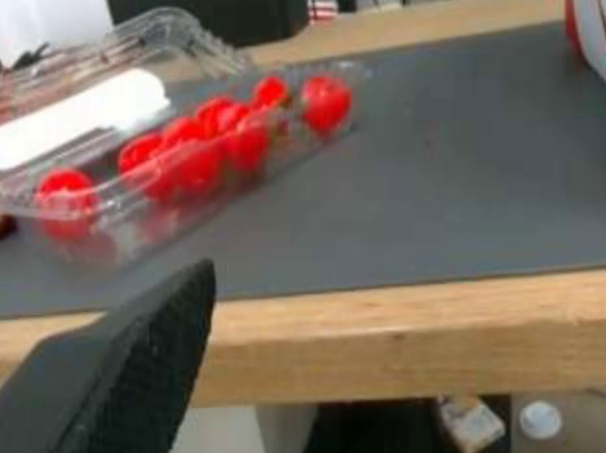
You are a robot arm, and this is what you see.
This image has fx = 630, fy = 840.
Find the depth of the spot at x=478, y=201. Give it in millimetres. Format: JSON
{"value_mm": 282}
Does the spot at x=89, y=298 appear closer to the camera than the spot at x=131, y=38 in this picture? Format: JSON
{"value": true}
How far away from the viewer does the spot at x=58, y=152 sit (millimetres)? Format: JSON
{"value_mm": 419}
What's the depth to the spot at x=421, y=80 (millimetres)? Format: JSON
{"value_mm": 489}
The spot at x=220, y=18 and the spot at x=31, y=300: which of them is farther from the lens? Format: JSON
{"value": "spot at x=220, y=18"}
